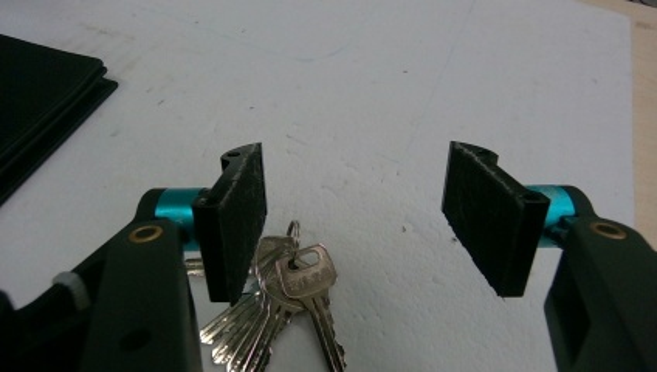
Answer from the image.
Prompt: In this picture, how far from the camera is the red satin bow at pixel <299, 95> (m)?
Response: I can't find the red satin bow in this picture.

Prompt: Can you see the keys? Reply YES or NO.
Response: YES

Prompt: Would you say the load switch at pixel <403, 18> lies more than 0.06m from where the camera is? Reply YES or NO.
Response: This photo doesn't show any load switch.

